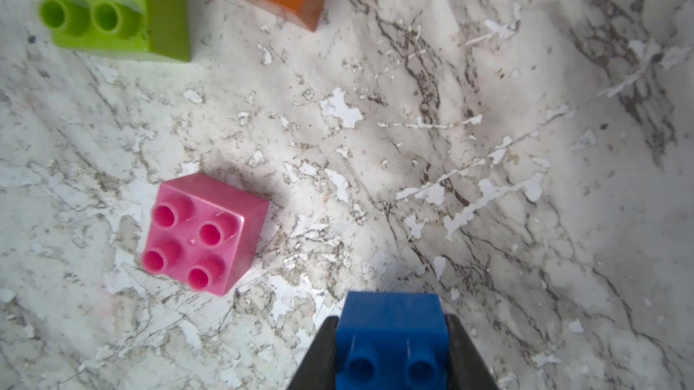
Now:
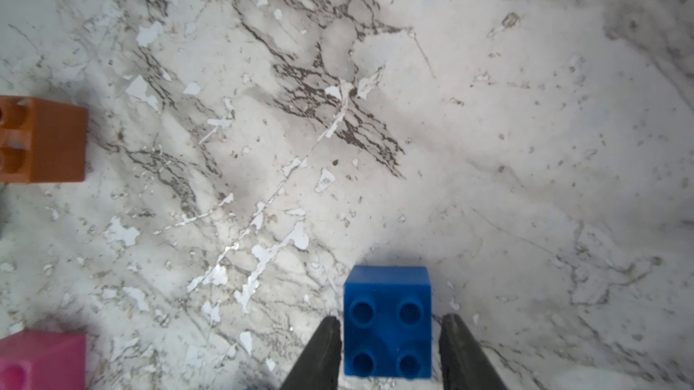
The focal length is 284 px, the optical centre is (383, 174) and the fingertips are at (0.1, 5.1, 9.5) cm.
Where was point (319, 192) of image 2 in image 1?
[573, 150]
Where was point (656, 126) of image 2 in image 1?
out of view
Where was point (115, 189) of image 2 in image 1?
[349, 57]
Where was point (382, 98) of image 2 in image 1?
[683, 78]
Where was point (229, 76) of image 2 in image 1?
out of view
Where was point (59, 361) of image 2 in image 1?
[253, 223]
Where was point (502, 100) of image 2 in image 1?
out of view
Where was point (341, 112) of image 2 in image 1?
[634, 75]
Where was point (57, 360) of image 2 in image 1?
[253, 221]
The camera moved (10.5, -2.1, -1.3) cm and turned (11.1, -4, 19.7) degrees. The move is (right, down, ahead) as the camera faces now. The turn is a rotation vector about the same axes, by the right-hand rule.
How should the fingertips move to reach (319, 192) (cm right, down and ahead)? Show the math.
Same point in image 1: (573, 150)
Lens distortion: small
With the camera's turn undone = (573, 150) rotated by (-11.1, 4, -19.7) degrees = (588, 136)
Shift in x = 588 - 319 = 269 px
Pixels from centre = 588 - 383 = 205 px
Depth = (focal length · move right - pixels from centre · move ahead) / shift = (284 · 10.5 - 205 · (-1.3)) / 269 = (2982 - (-266.5)) / 269 = 3248.5 / 269 = 12.1 cm
Right of the camera = (x - centre x) · depth / focal length = (319 - 383) · 12.1 / 284 = -2.7 cm
Down from the camera = (y - centre y) · depth / focal length = (192 - 174) · 12.1 / 284 = 0.8 cm
From the fingertips = (right, down, depth) - fingertips = (-2.7, 0.8, 12.1) - (0.1, 5.1, 9.5) = (-2.8, -4.3, 2.6) cm
Between the fingers? no
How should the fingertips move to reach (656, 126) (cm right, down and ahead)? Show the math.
Same point in image 1: out of view, so can't triangulate
Depth ≈ 11.3 cm
Right of the camera = (x - centre x) · depth / focal length = (656 - 383) · 11.3 / 284 = 10.9 cm
Down from the camera = (y - centre y) · depth / focal length = (126 - 174) · 11.3 / 284 = -1.9 cm
From the fingertips = (right, down, depth) - fingertips = (10.9, -1.9, 11.3) - (0.1, 5.1, 9.5) = (10.8, -7.0, 1.8) cm
Between the fingers? no
